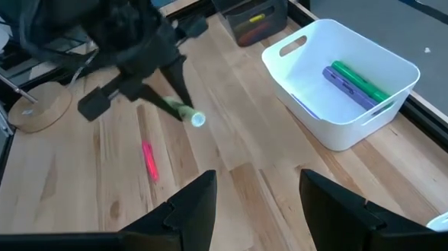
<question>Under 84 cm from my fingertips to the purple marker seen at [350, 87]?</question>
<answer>Yes.</answer>
